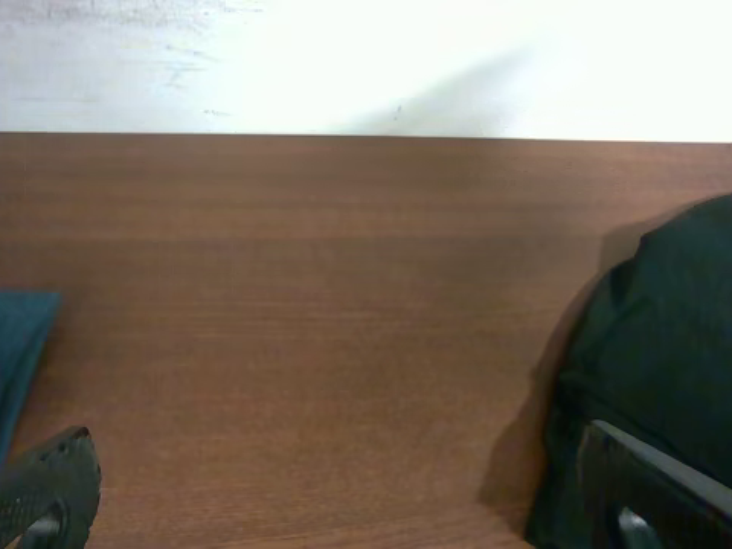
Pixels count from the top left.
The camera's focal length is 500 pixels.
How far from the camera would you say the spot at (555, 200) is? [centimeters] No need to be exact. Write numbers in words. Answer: fifty-two centimetres
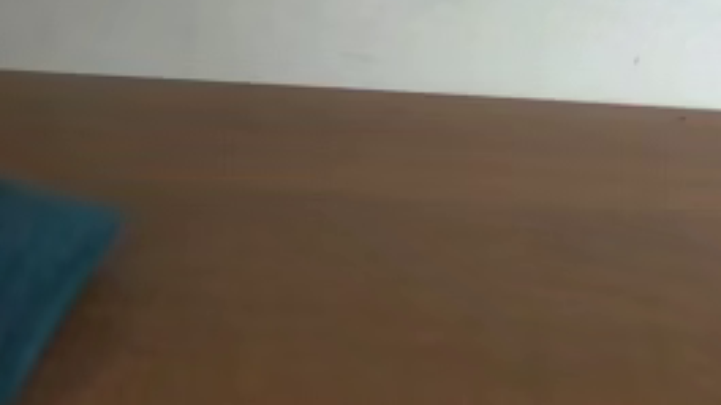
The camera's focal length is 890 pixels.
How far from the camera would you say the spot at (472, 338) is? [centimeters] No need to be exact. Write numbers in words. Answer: thirty-nine centimetres
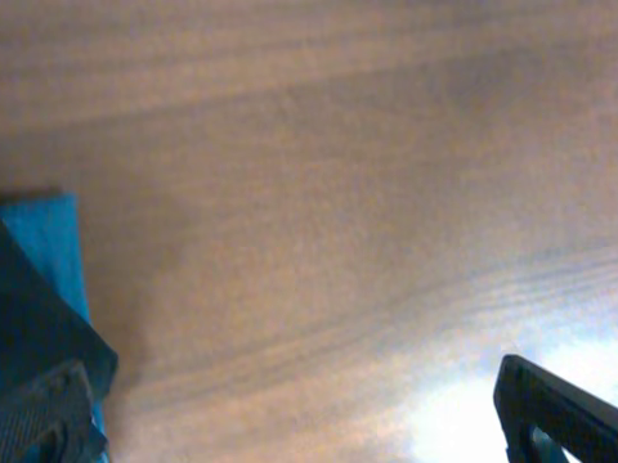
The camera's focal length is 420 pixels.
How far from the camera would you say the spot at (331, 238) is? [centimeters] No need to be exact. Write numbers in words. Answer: forty-one centimetres
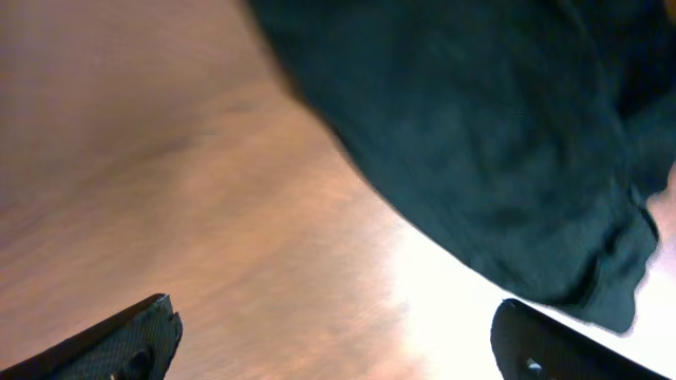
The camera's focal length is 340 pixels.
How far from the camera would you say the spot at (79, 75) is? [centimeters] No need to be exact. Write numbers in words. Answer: twenty-three centimetres
